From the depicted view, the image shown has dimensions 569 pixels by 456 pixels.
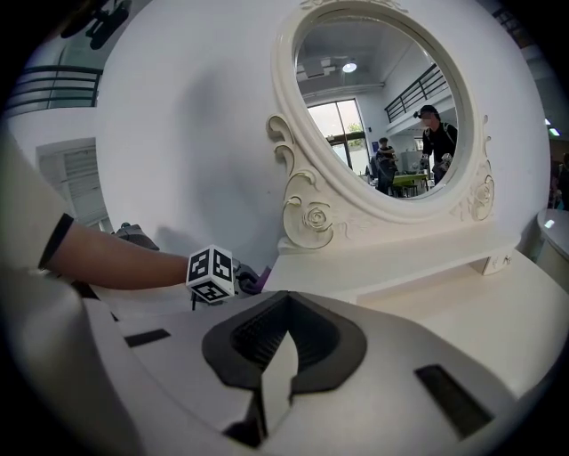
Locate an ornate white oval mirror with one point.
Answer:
(381, 117)

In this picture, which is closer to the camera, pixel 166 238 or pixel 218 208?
pixel 218 208

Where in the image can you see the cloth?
(263,278)

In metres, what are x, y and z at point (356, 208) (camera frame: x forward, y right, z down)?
(0.277, 0.151, -0.039)

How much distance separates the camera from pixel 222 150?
0.317 meters

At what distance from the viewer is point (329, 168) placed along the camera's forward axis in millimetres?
248

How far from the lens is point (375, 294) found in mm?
265

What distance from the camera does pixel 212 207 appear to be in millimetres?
389

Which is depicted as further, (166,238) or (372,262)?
(166,238)

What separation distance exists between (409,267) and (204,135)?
1.948ft

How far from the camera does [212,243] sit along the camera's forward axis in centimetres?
44.3

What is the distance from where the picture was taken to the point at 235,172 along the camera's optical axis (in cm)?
33.5

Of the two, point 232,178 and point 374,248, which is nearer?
point 374,248

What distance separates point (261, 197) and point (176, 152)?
1.128ft

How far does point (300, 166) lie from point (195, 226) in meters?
0.420

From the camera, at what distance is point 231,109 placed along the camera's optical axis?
0.268 m

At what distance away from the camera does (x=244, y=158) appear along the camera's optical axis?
31.7 cm

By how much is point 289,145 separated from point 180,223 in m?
0.496

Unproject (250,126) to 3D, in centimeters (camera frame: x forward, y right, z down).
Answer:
(28.3, -9.2, -24.6)
